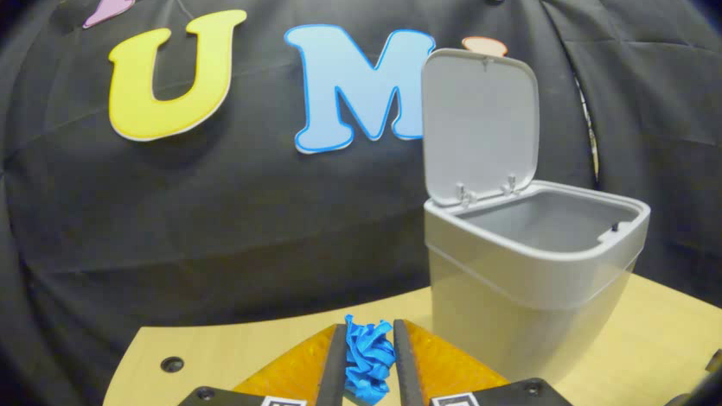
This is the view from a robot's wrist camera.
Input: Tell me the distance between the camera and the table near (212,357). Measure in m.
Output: approx. 0.386 m
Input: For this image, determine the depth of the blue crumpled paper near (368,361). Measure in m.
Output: approx. 0.118 m
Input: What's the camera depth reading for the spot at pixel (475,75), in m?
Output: approx. 0.297 m
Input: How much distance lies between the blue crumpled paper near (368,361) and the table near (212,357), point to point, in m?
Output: approx. 0.457 m
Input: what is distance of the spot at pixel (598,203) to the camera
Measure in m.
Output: approx. 0.264 m
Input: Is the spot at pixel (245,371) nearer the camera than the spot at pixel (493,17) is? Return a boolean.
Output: true
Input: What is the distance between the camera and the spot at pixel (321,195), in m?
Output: approx. 0.558 m
